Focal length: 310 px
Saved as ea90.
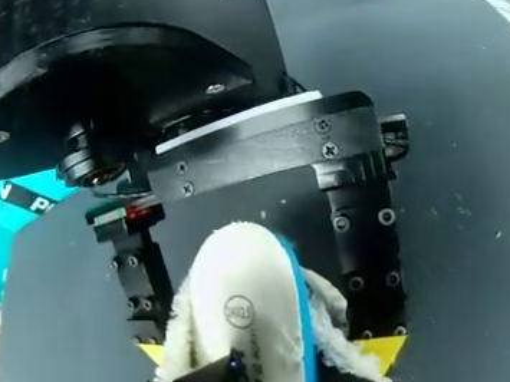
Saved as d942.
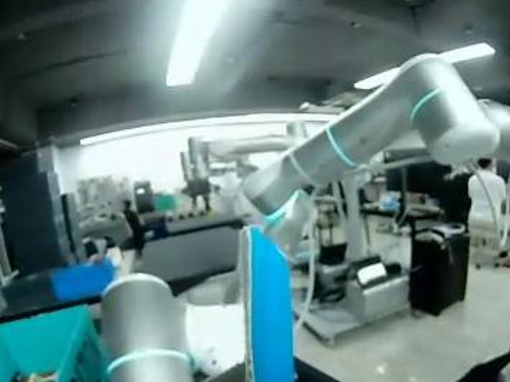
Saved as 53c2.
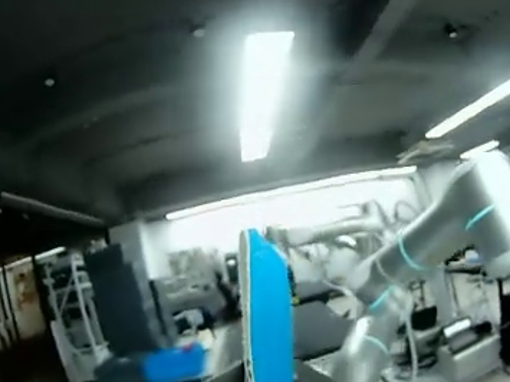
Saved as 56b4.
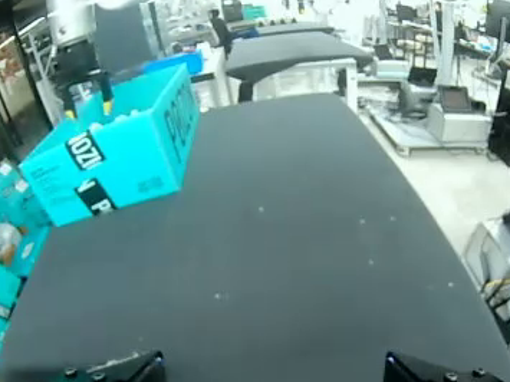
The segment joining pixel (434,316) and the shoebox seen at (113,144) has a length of 50.1 centimeters.
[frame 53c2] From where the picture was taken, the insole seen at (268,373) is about 8.1 centimeters away.
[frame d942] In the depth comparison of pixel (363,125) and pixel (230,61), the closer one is pixel (363,125).
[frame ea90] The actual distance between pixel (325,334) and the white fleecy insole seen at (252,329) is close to 2.6 centimeters.
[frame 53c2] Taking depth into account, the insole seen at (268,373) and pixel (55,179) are 429.3 centimeters apart.
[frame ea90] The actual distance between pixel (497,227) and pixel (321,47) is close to 18.9 centimeters.
